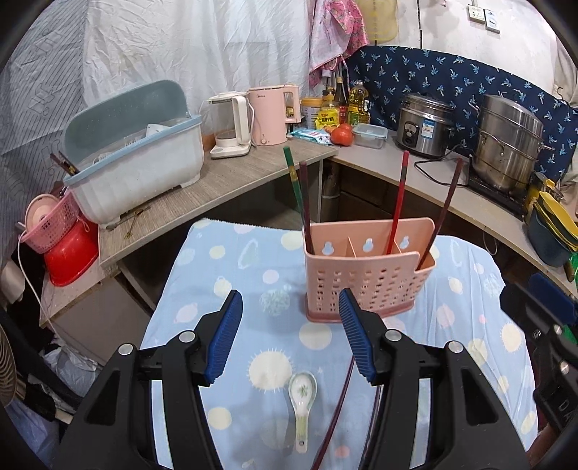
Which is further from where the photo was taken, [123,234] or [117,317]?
[117,317]

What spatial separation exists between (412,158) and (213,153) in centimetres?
77.4

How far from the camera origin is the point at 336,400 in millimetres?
229

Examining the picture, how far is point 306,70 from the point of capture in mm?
914

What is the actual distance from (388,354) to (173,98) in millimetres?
747

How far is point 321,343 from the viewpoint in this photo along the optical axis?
29.7 centimetres

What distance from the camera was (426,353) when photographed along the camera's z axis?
6.6 centimetres

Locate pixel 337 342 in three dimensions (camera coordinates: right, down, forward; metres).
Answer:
(0.071, 0.159, 0.297)

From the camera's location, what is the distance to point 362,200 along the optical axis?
0.909 metres

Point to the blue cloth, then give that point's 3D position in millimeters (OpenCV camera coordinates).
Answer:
[224,260], at (-127, 52, 423)

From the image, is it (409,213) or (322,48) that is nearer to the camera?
(409,213)

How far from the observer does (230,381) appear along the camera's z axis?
0.254 metres

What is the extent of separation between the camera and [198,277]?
39.3cm

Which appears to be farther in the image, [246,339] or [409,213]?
[409,213]

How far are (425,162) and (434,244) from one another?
51.6cm

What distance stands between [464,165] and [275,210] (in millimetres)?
958

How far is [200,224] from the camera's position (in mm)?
496

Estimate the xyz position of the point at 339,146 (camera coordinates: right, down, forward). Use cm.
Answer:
(20.6, -36.2, 85.1)
